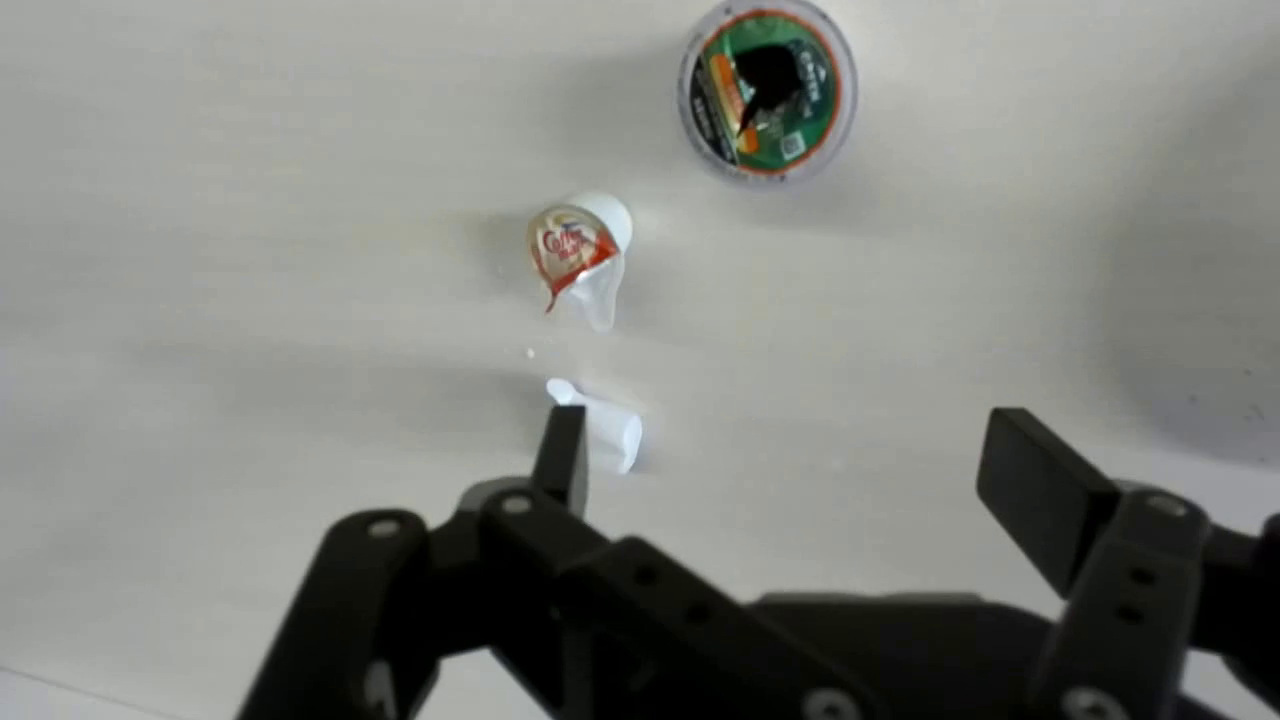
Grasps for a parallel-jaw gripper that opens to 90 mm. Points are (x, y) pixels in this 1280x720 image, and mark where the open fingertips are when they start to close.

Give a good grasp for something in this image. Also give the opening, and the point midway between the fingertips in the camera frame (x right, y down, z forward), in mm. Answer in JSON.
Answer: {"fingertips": [[532, 281], [676, 204]], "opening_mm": 67, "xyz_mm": [-17, -44, 271]}

